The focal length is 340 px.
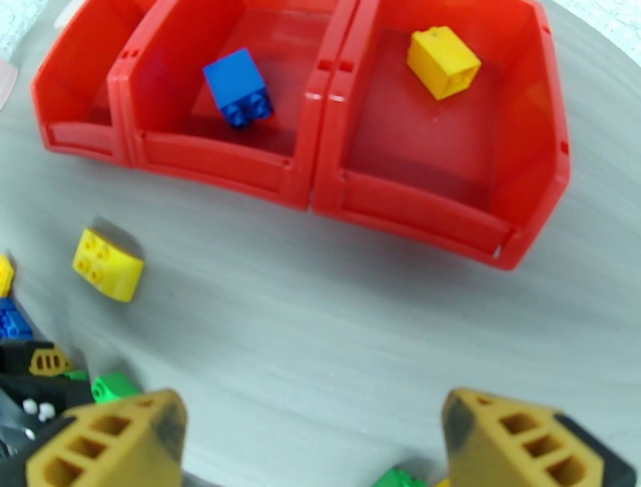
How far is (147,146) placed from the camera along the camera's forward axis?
17.6 cm

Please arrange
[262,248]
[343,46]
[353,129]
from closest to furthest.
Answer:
1. [343,46]
2. [353,129]
3. [262,248]

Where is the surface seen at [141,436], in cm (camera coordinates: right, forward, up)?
(-4.3, 6.2, -4.6)

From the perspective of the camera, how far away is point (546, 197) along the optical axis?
0.130m

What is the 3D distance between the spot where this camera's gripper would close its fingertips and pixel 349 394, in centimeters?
11.0

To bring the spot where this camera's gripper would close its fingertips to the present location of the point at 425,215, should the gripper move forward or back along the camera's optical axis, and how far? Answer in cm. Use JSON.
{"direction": "forward", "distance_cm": 7.1}

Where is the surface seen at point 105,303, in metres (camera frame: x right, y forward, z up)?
(-0.159, 0.210, -0.044)

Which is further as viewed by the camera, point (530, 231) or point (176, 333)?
point (176, 333)

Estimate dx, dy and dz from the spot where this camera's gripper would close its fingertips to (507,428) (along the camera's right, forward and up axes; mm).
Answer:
(51, -18, -3)

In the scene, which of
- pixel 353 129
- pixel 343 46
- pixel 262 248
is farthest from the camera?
pixel 262 248

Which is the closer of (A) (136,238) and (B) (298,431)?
(B) (298,431)

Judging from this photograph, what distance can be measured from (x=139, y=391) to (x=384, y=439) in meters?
0.174

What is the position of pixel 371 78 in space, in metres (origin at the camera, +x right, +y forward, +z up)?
(0.037, 0.212, 0.117)

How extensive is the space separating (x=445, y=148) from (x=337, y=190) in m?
0.093

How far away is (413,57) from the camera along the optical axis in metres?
0.198

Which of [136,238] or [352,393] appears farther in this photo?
[136,238]

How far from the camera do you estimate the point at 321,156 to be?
150mm

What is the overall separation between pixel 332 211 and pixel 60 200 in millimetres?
243

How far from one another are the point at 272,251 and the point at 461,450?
157 millimetres

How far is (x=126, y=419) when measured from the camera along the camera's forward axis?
0.067 meters

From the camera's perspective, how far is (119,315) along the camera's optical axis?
20.8 cm

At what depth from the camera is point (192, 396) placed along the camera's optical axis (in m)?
0.196

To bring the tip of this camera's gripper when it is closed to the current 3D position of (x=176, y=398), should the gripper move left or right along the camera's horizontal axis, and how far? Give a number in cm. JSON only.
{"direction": "left", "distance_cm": 4.5}

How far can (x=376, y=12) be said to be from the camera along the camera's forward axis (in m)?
0.138

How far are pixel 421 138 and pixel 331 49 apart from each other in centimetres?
9.6

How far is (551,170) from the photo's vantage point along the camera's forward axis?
12.5 cm

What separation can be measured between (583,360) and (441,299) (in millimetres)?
139
